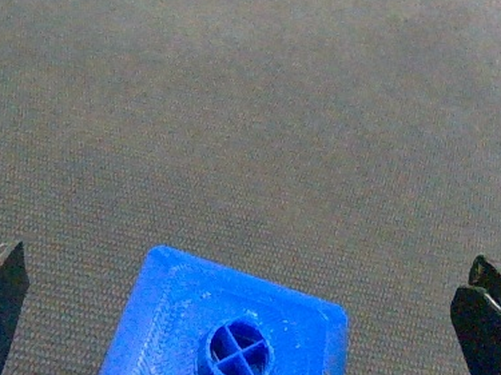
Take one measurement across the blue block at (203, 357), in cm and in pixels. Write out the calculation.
Real size: about 4.6 cm
Edge pixels: (108, 350), (344, 368)
Size in pixels = sqrt((344 - 108)^2 + (368 - 350)^2) = 237 px
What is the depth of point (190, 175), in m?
0.228
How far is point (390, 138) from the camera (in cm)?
27.3
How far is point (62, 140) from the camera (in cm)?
23.0
